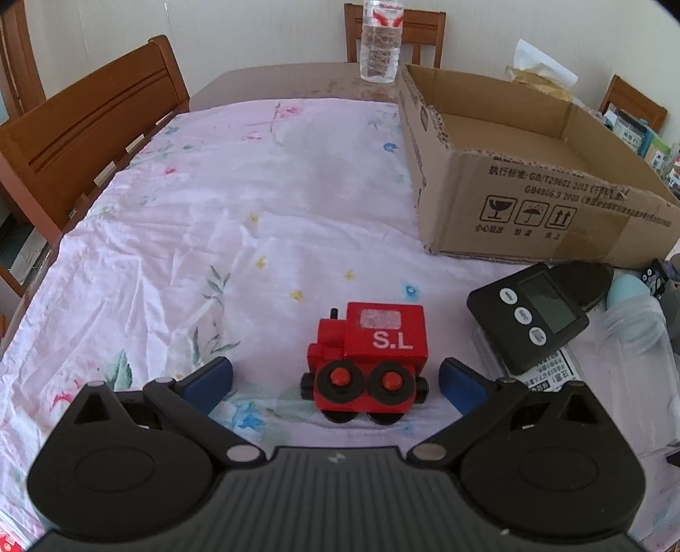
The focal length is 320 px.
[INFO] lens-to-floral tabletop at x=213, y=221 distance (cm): 21
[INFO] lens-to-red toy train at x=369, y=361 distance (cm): 12
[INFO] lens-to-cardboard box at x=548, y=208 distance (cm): 16
